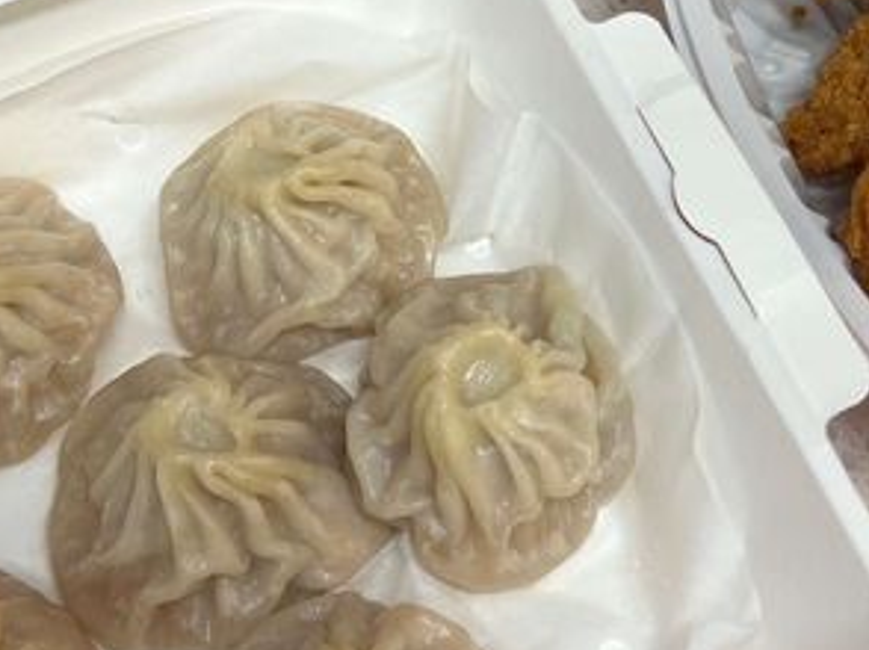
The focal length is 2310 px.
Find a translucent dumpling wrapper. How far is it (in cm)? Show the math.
Pixel: (205, 500)
Edges: (60, 586), (344, 421)
Size in pixels = sqrt((344 - 60)^2 + (586 - 421)^2) = 328 px
Physical size ≈ 5.7 cm
Depth = focal length * physical size / size in pixels = 2310 * 5.7 / 328 = 40.1 cm
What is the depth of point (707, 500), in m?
0.392
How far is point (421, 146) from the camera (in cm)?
44.6
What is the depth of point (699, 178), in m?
0.390
